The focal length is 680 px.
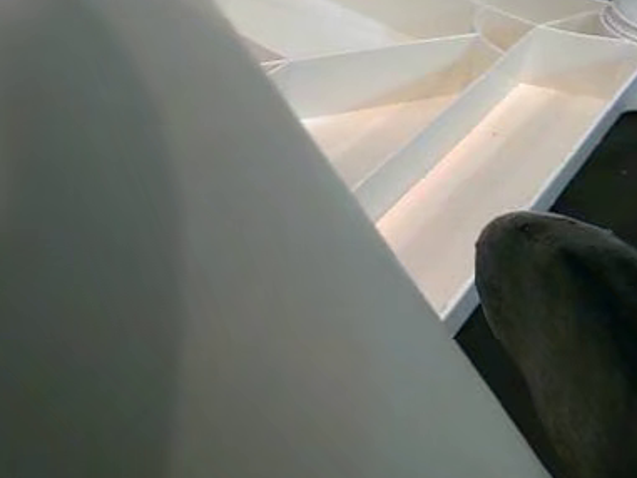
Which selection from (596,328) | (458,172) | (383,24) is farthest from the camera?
(383,24)

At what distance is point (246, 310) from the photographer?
76 millimetres

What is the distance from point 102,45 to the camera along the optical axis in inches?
3.31

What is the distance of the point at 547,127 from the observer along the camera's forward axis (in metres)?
0.298

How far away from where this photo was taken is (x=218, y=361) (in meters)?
0.076

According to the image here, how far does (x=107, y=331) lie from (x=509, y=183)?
214 mm

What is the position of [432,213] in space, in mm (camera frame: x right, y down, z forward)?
(42, -10, 256)

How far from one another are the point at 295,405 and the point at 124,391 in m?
0.023

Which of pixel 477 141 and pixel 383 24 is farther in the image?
pixel 383 24

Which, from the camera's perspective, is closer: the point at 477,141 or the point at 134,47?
the point at 134,47

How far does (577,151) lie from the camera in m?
0.288

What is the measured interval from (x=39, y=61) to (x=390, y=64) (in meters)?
0.235

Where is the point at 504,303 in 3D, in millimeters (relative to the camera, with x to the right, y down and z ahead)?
(24, 8, 90)

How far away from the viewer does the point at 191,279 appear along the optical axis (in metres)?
0.078

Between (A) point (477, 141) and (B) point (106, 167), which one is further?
(A) point (477, 141)

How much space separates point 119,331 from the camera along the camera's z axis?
0.080m

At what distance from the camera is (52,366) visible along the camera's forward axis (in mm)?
83

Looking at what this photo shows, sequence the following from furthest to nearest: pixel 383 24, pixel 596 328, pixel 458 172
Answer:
pixel 383 24 → pixel 458 172 → pixel 596 328

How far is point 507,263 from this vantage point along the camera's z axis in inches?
3.50

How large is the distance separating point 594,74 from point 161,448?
32.2cm

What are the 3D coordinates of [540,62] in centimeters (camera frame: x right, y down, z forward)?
(10.5, -8.4, 32.1)

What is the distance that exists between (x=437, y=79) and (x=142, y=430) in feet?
0.869
